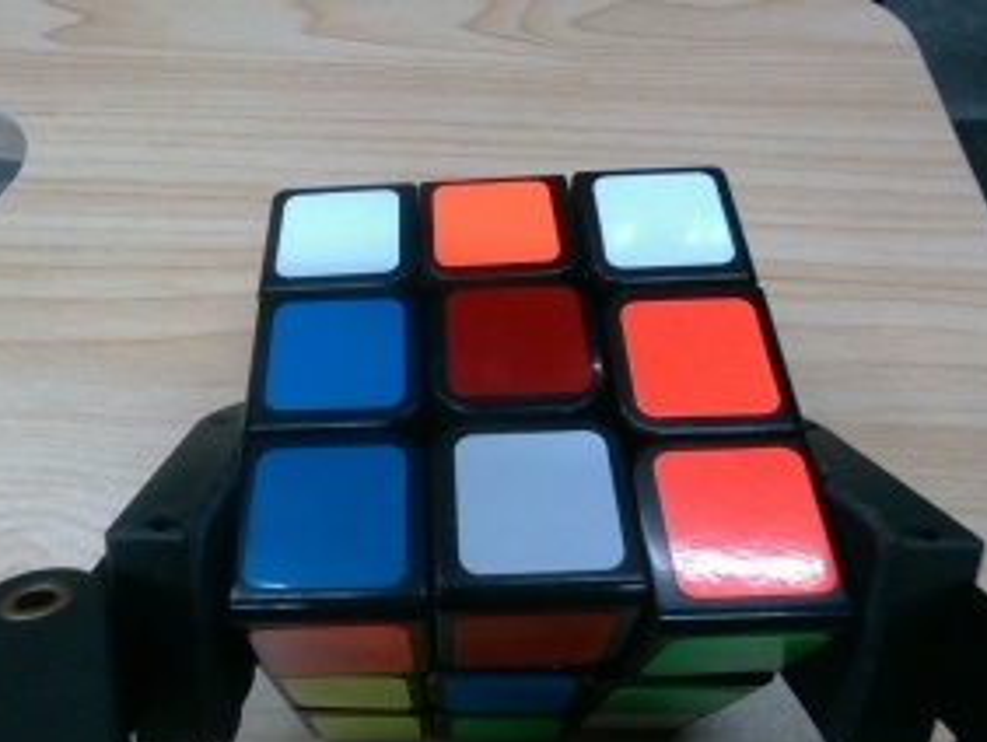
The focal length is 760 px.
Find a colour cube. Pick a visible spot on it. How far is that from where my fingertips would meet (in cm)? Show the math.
Where the fingertips would meet: at (486, 463), depth ≈ 11.2 cm
Colour cube: at (537, 568), depth ≈ 6.0 cm
Forward = object depth - fingertip depth = 6.0 - 11.2 = -5.2 cm
Right of the fingertips ≈ 0.0 cm
Down from the fingertips ≈ 0.5 cm
Total distance = √(forward² + right² + down²) = √((-5.2)² + 0.0² + 0.5²) = 5.2 cm
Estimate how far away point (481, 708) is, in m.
0.08
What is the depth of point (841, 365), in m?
0.14
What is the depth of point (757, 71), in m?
0.19
